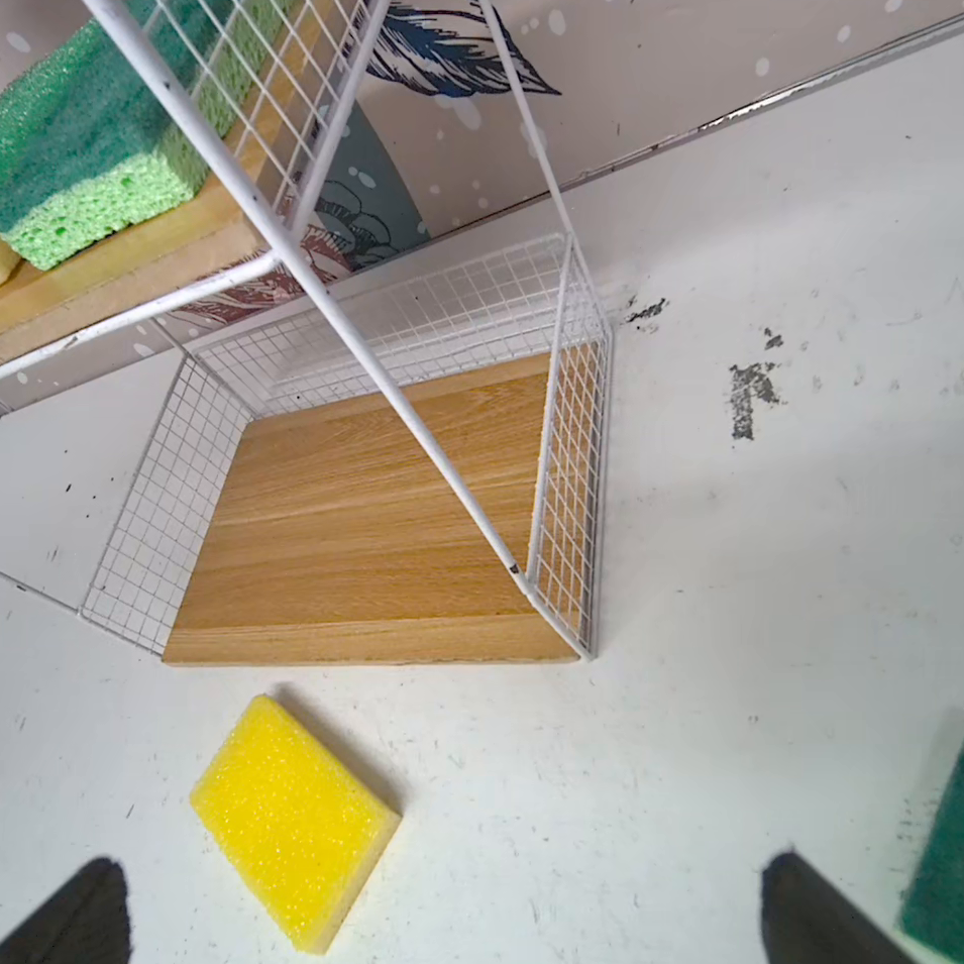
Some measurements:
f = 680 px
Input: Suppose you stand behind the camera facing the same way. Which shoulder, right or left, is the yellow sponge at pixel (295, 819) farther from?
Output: right
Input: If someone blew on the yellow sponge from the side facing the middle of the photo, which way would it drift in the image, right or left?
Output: left
